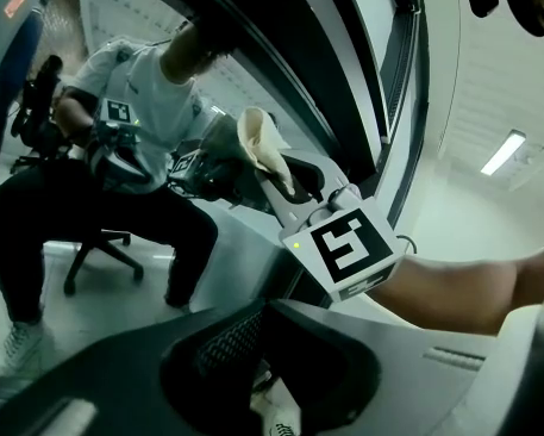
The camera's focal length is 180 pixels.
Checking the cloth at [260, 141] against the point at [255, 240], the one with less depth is the cloth at [260, 141].
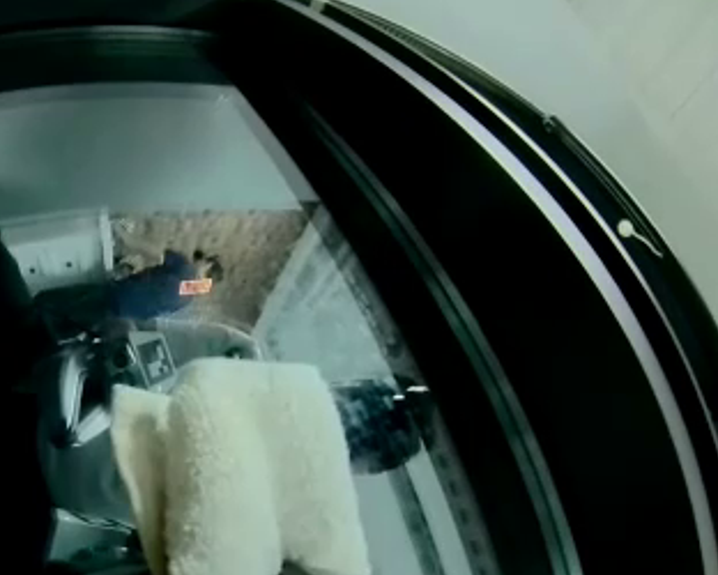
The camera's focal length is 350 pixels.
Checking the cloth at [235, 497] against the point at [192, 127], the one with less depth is the cloth at [235, 497].
